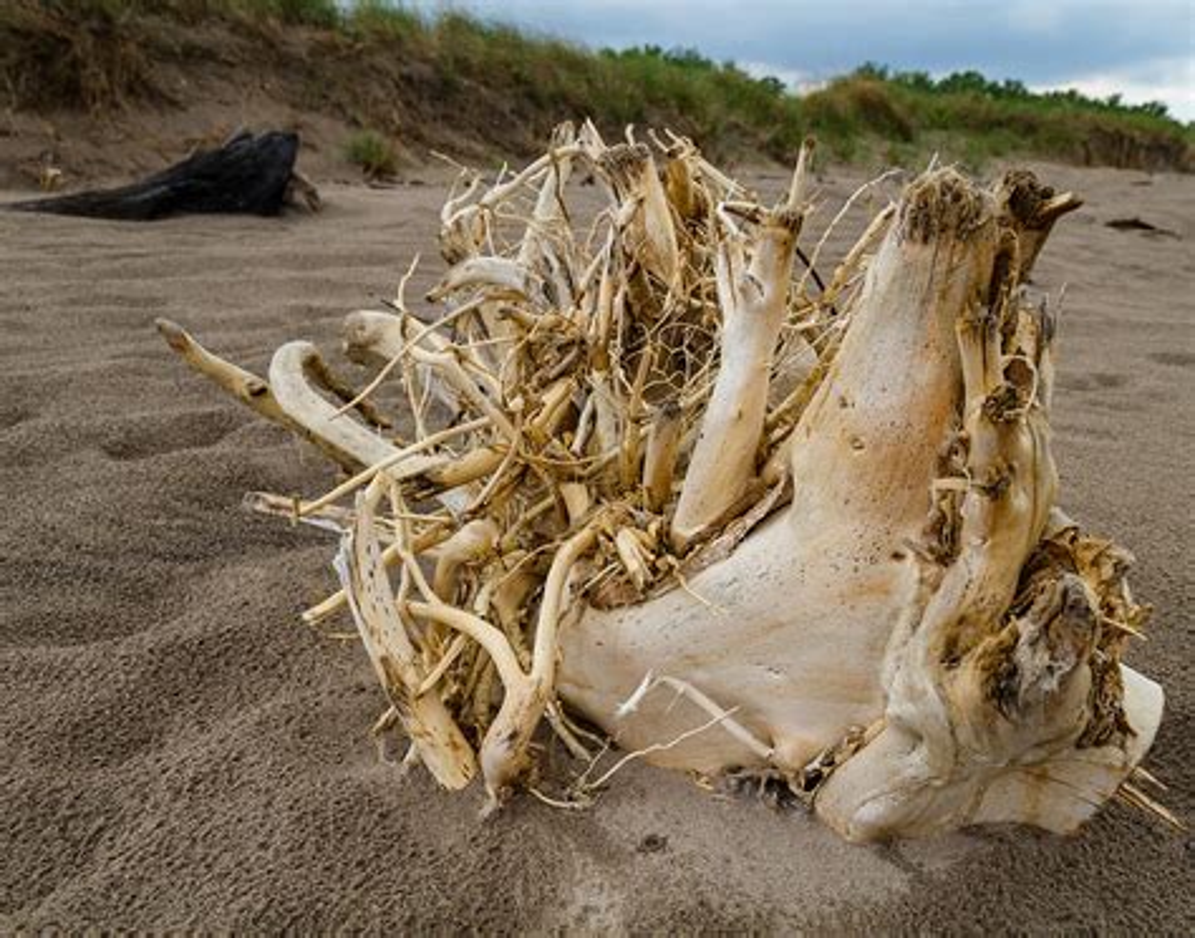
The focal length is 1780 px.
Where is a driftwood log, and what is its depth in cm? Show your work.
Position in the image: (727, 497)
Opposite edges: (160, 324), (1135, 634)
Size in pixels = sqrt((1135 - 160)^2 + (634 - 324)^2) = 1023 px
Real size ≈ 100.0 cm
Depth = focal length * real size / size in pixels = 1780 * 100.0 / 1023 = 174.0 cm
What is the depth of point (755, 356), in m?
1.73
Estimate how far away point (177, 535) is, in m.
2.27
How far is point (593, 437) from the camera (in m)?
1.86
